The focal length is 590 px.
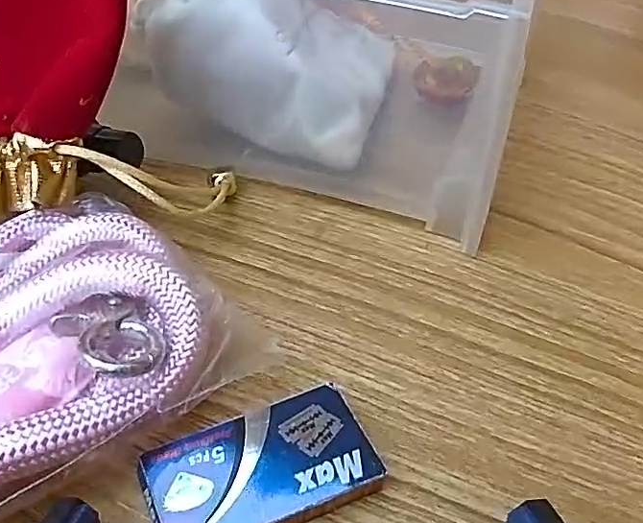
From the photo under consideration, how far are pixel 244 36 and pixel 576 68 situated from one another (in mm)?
218

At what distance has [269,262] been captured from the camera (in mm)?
175

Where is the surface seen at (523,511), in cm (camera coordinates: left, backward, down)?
(-3.9, -10.1, 4.6)

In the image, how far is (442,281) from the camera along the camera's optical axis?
6.72 inches

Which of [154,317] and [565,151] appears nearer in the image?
[154,317]

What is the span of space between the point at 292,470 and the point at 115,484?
4.1 cm

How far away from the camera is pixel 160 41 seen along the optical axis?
173mm

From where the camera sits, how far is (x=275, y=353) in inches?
5.91

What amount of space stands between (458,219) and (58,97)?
0.401 ft

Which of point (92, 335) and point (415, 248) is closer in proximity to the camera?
point (92, 335)

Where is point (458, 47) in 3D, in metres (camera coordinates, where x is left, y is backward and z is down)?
(-0.034, -0.138, -0.054)

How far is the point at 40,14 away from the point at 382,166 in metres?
0.11

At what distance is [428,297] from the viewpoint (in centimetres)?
16.5

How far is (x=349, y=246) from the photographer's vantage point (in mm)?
181

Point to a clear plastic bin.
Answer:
(502, 102)

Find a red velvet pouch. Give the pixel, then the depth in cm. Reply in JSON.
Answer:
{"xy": [36, 25], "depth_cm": 15.0}

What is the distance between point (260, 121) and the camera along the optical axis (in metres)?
0.18

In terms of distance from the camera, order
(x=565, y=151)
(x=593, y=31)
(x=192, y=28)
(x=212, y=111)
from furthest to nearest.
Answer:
(x=593, y=31) > (x=565, y=151) > (x=212, y=111) > (x=192, y=28)

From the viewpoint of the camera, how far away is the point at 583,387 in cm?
14.4
